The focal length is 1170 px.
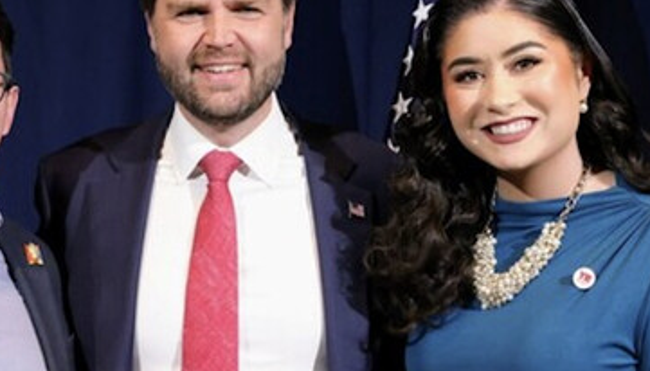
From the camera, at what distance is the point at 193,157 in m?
2.36

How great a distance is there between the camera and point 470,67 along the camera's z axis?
1984mm

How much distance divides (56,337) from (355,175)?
27.8 inches

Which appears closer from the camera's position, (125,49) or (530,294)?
(530,294)

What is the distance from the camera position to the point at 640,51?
125 inches

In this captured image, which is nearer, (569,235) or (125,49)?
(569,235)

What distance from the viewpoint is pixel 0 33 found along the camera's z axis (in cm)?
206

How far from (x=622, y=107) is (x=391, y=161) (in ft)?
2.05

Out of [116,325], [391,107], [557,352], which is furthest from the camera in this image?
[391,107]

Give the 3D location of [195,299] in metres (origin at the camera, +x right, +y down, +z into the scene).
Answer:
(-0.25, 0.22, 2.22)

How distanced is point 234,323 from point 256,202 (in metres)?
0.27

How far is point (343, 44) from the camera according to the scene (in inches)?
125

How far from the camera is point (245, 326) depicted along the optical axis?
224 cm

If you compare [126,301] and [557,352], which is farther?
[126,301]

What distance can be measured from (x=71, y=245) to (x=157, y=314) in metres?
0.25

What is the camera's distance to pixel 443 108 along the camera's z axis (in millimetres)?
2165

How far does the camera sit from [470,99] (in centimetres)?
198

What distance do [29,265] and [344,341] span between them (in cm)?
61

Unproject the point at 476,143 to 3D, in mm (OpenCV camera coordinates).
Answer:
(248, -69, 1974)

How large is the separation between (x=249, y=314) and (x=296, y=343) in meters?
0.11

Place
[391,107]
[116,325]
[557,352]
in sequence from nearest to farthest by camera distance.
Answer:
1. [557,352]
2. [116,325]
3. [391,107]

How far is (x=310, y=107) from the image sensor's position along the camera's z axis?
3171mm

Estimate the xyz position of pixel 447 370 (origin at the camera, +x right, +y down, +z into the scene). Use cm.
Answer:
(20, 31, 197)
